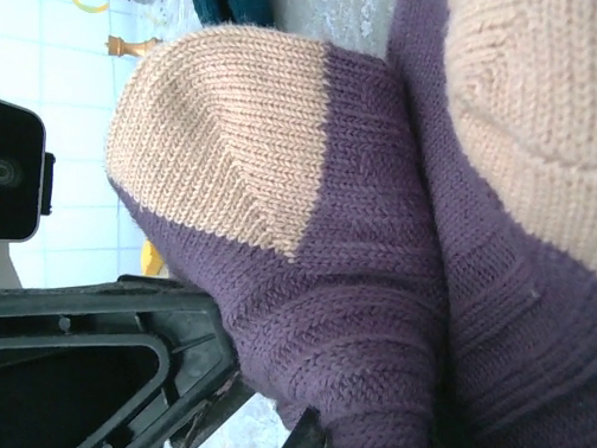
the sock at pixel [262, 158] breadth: 1.8 inches
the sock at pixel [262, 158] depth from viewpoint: 3.3 inches
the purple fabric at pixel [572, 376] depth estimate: 2.7 inches
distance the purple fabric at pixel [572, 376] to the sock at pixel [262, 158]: 2.4 inches
